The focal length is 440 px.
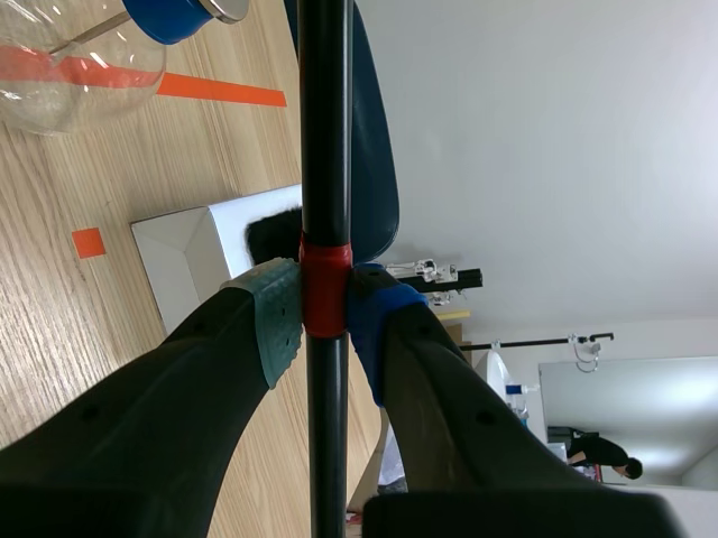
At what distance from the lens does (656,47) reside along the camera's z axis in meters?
1.126

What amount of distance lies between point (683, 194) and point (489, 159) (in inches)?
26.84

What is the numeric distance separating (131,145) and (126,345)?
15.5 cm

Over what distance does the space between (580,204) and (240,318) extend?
1732 mm

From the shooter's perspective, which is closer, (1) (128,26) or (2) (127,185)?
(1) (128,26)

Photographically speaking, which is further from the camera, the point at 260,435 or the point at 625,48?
the point at 625,48

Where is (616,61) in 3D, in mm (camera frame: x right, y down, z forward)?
(674, -554, 1165)

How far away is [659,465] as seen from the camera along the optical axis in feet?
9.735

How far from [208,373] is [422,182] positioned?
159.9cm

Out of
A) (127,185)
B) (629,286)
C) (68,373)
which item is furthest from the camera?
(629,286)

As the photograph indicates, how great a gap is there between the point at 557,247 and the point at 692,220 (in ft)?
1.560

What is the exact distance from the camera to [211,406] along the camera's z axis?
0.080m

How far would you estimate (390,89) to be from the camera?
4.380 feet

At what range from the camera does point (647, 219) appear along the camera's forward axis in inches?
63.49

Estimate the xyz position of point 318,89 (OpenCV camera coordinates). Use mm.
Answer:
(-11, -42, 104)

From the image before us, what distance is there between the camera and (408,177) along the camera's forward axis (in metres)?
1.619

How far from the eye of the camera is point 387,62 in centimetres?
126.8

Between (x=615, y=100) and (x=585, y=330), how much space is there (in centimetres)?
146.1

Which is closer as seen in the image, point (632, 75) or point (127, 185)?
point (127, 185)

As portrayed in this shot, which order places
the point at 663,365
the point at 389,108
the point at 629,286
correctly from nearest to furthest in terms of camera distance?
the point at 389,108 → the point at 629,286 → the point at 663,365

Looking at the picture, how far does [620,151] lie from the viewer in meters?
1.389

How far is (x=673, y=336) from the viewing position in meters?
2.204

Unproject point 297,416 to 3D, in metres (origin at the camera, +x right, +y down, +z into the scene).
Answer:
(-0.080, 0.177, 0.515)
